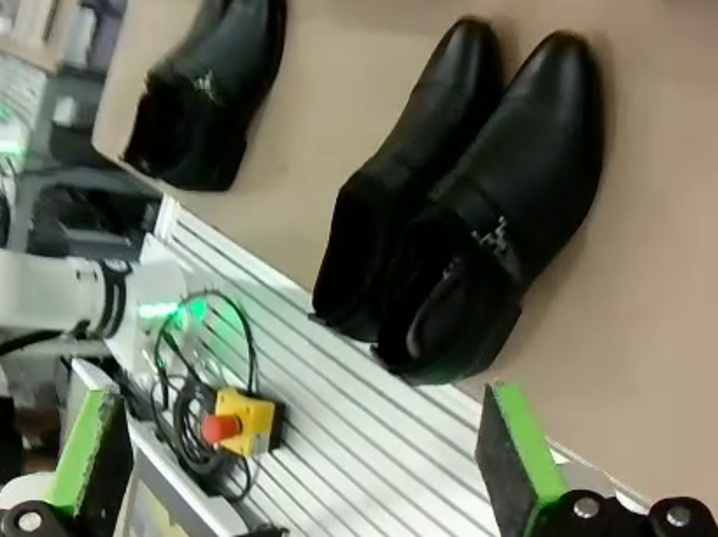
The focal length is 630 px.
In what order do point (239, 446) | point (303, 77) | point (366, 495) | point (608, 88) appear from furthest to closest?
point (239, 446)
point (366, 495)
point (303, 77)
point (608, 88)

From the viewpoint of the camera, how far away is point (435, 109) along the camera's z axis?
47.0 centimetres

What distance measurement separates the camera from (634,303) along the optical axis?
0.41 meters

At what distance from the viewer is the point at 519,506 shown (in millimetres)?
111

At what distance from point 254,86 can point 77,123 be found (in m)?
1.48

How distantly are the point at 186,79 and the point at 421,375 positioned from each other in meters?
0.42

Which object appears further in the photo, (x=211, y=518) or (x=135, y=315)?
(x=135, y=315)

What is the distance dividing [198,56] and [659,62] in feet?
1.60

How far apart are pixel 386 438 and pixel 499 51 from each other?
44.5 cm

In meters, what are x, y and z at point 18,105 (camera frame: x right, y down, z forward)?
(-1.170, -0.560, 1.917)

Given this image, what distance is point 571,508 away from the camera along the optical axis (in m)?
0.10

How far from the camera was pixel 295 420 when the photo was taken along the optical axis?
82.8cm

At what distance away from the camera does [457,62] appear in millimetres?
472

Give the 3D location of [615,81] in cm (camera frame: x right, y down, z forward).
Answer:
(19.0, -13.3, 42.5)

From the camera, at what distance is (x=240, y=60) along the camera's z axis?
66.5 centimetres

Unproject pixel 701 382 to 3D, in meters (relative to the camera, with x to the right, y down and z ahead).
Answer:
(0.228, 0.077, 0.374)

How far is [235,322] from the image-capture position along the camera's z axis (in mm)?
926

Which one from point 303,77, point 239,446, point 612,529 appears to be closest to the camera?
point 612,529

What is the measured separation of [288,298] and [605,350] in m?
0.50

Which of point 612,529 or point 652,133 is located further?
point 652,133

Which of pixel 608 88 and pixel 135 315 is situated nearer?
pixel 608 88

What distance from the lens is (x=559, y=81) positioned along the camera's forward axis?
415 mm

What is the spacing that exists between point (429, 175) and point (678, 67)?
7.86 inches
